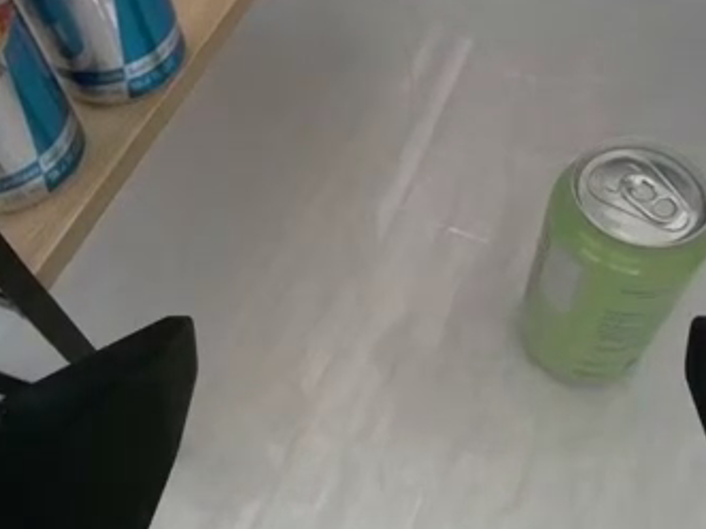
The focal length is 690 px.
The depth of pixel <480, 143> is 0.44 m.
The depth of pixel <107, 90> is 0.26 m.
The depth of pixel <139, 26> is 0.24 m.
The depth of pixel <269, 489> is 0.33 m.
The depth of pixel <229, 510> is 0.33 m.
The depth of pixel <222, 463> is 0.34 m.
